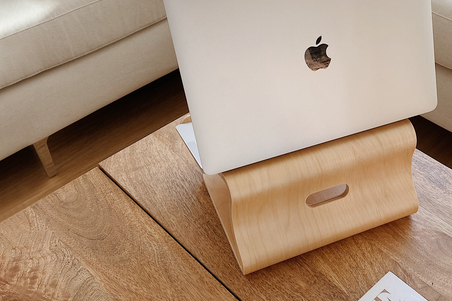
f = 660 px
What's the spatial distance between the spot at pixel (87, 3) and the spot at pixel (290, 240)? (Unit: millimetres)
727 millimeters

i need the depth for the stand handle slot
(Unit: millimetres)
827 millimeters

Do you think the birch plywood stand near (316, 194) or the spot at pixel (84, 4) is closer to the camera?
The birch plywood stand near (316, 194)

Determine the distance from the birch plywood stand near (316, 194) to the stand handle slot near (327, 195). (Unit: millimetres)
16 millimeters

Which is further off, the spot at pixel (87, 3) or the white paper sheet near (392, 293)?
The spot at pixel (87, 3)

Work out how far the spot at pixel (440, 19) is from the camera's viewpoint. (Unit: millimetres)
1180 millimeters

